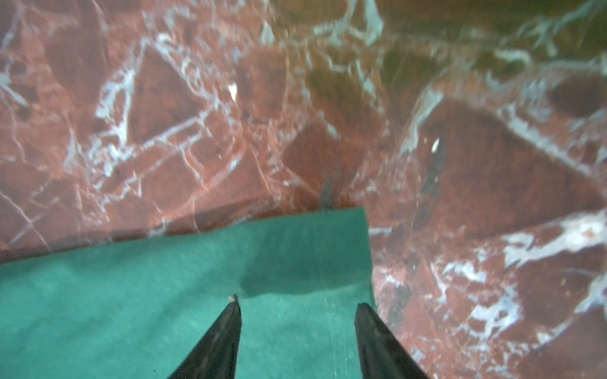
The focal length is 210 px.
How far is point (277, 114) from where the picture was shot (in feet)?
0.347

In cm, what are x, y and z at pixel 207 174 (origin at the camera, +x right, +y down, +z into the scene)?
(-4.6, -0.8, 11.2)

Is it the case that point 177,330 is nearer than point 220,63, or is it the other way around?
point 220,63

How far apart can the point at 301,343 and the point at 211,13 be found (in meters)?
0.169

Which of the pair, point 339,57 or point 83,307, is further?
point 83,307

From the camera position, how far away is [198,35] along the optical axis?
0.334 ft

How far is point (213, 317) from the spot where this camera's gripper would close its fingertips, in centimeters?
5.6

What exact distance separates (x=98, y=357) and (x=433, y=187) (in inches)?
8.47

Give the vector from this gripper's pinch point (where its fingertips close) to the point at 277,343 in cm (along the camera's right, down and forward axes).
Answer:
(-0.9, 3.3, 3.0)

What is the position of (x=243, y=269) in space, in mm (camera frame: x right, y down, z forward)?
(-28, 40, 115)

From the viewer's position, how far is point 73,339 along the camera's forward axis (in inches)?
5.06

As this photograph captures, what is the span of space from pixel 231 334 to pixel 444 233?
0.110 meters

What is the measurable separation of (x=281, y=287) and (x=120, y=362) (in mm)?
113

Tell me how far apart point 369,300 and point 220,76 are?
135 mm

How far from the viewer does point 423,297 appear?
116mm

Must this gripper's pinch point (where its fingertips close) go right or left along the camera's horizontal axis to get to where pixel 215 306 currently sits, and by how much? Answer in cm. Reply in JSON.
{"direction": "left", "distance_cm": 4.4}

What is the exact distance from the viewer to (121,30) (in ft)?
0.339

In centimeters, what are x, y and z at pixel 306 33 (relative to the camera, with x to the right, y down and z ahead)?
(0.5, -6.8, 9.9)

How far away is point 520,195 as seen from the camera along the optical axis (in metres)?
0.106

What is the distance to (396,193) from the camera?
109 millimetres

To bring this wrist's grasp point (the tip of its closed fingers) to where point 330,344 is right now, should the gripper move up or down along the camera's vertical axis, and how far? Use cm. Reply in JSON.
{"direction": "down", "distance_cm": 3.3}

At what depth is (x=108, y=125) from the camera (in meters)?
0.111

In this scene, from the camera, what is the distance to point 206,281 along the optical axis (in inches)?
4.58

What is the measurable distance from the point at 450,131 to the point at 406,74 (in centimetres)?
3.4
